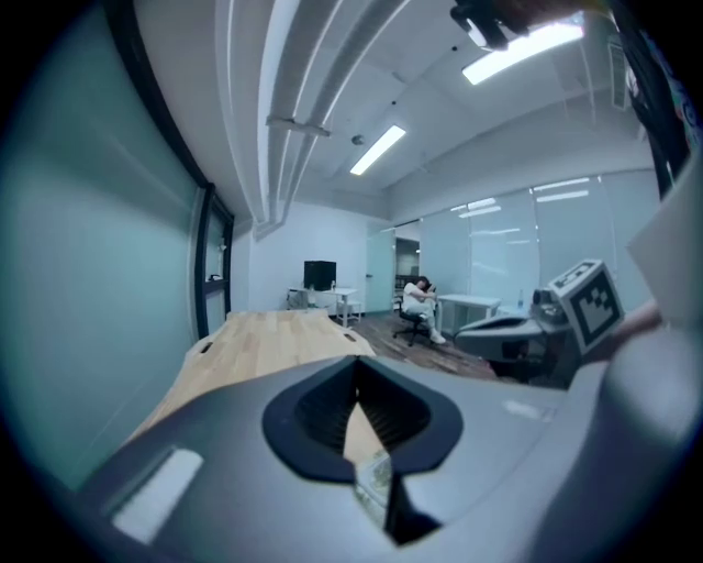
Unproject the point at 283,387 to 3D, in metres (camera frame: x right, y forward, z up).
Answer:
(-0.031, 0.061, -0.049)

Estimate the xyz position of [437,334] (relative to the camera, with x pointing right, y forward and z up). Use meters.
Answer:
(1.298, 2.326, -0.923)

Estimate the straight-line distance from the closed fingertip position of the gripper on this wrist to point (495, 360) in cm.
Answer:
14.7

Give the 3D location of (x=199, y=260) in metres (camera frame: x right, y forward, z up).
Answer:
(-1.246, 1.049, 0.123)

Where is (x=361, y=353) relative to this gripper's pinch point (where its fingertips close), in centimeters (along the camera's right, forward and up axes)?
(2.6, 54.8, -27.6)

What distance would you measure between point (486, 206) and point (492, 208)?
13.2 centimetres

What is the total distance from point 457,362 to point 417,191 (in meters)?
3.610

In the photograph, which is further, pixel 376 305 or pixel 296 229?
pixel 376 305

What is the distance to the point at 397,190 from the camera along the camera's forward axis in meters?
4.205

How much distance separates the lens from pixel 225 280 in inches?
71.30

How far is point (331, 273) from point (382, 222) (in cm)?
236.0

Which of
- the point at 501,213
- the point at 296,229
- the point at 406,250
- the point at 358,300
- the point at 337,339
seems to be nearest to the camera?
the point at 337,339

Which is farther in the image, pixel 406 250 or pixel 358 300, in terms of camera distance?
pixel 406 250

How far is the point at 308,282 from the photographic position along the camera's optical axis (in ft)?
9.025

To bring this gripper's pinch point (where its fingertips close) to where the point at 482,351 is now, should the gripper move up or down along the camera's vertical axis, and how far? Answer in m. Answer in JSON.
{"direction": "down", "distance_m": 0.029}

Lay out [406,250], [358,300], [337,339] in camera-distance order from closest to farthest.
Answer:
[337,339]
[358,300]
[406,250]

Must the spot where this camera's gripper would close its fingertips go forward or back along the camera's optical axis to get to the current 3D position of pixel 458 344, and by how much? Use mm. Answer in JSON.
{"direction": "forward", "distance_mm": 59}

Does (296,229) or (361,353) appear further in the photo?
(296,229)

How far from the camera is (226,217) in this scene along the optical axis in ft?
5.404

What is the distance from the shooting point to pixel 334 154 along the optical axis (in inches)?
113.20

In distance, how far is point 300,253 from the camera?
331.8cm

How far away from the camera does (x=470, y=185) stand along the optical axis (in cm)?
246.9

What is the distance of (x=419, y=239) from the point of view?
366.9 cm

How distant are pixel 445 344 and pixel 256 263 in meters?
3.637

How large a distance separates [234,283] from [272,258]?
3.933 feet

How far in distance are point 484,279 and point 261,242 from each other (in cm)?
408.4

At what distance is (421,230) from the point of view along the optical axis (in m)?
3.605
